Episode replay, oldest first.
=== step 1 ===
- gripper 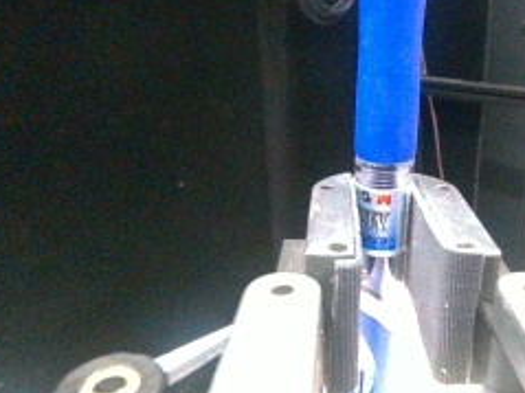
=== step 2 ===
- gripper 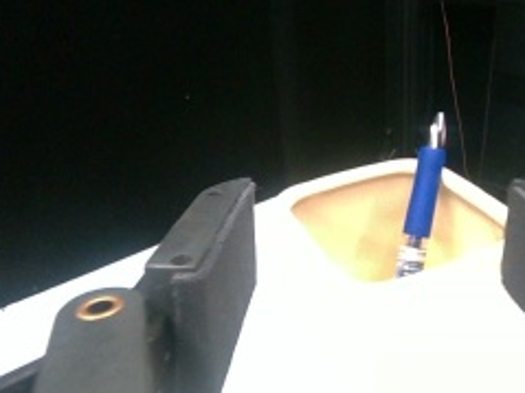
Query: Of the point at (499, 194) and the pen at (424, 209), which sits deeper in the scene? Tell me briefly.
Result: The point at (499, 194) lies farther out.
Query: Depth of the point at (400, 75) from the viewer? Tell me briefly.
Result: The point at (400, 75) sits about 1217 mm away.
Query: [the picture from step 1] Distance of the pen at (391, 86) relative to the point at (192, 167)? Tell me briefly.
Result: Around 998 mm.
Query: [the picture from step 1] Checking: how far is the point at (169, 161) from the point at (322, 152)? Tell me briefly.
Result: I get 401 mm.
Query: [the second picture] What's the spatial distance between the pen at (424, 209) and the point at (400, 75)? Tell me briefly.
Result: Somewhere around 1117 mm.
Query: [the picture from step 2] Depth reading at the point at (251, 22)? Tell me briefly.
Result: That's 1059 mm.
